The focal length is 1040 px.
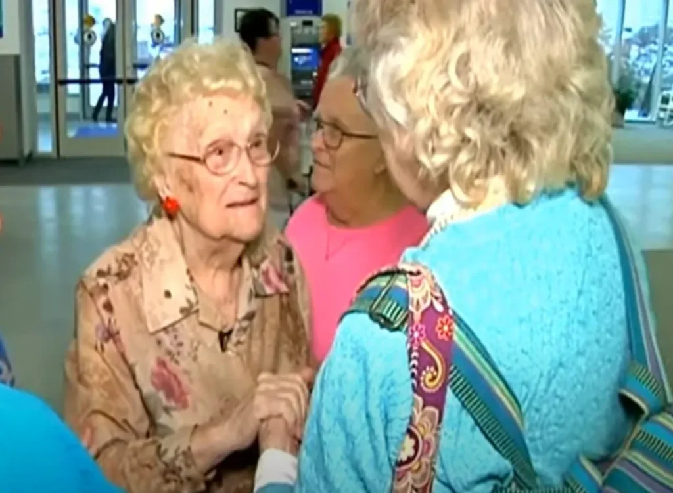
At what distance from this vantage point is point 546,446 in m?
1.30

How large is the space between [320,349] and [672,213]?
25.8 feet

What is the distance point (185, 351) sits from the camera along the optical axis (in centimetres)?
195

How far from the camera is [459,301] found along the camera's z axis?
1247mm

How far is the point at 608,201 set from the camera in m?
1.43

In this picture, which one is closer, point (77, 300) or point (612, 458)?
point (612, 458)

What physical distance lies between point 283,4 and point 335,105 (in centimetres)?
1377

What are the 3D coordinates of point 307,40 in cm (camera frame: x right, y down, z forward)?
(-44, -308, 1559)

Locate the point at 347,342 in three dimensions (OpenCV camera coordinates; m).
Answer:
(0.01, 0.12, 1.27)

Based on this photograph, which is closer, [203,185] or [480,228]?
[480,228]

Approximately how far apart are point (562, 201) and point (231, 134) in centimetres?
80

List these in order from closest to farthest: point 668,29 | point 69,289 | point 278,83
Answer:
point 278,83 < point 69,289 < point 668,29

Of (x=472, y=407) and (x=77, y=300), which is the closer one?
(x=472, y=407)

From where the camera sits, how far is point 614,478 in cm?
134

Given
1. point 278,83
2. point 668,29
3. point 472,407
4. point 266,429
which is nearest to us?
point 472,407

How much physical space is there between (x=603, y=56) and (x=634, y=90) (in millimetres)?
20852

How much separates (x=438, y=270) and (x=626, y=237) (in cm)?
32

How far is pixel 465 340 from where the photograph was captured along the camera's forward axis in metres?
1.24

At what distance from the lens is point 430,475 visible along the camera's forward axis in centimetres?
125

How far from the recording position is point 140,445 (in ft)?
6.07

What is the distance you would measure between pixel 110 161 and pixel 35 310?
7.83 metres

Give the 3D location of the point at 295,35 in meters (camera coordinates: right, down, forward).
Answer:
(-0.61, -3.15, 15.56)

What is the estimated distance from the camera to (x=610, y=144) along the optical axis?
55.6 inches
